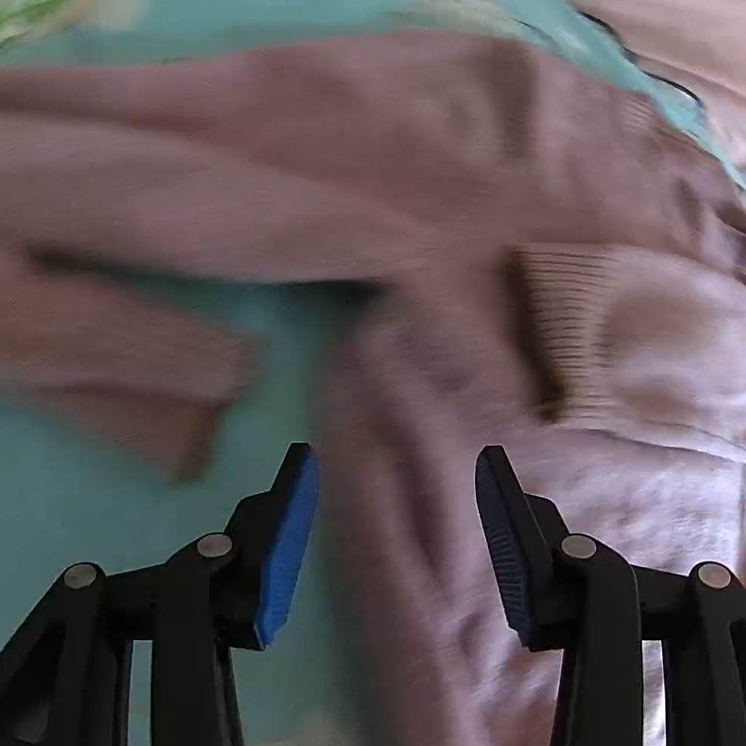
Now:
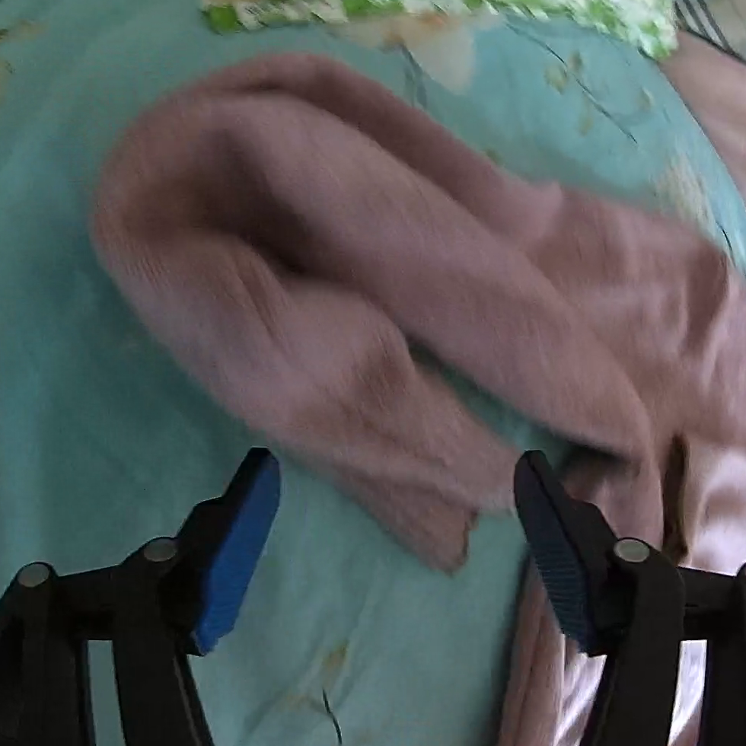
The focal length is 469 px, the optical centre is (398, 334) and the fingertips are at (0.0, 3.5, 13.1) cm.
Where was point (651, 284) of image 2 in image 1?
[411, 100]
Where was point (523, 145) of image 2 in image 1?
[213, 38]
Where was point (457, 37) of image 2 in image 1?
out of view
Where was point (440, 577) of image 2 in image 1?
[170, 479]
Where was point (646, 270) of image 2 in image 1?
[398, 88]
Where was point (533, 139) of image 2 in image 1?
[225, 28]
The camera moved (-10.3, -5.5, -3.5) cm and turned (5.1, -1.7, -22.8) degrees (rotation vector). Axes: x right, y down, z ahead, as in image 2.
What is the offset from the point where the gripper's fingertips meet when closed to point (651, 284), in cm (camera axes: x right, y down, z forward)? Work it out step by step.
Same point in image 1: (411, 100)
Lens distortion: too large to triangulate
Estimated depth ~ 25.8 cm
Right of the camera ~ 15.6 cm
Down from the camera ~ -3.1 cm
From the fingertips = (right, down, depth) - fingertips = (15.6, -3.1, 25.8) - (0.0, 3.5, 13.1) = (15.6, -6.6, 12.7) cm
Is that point where the fingertips would close? no
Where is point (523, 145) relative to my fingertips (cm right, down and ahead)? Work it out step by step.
Same point in image 1: (213, 38)
Lens distortion: too large to triangulate
Estimated depth ~ 24.9 cm
Right of the camera ~ 7.3 cm
Down from the camera ~ -10.9 cm
From the fingertips = (right, down, depth) - fingertips = (7.3, -10.9, 24.9) - (0.0, 3.5, 13.1) = (7.3, -14.4, 11.8) cm
Is that point where the fingertips would close? no
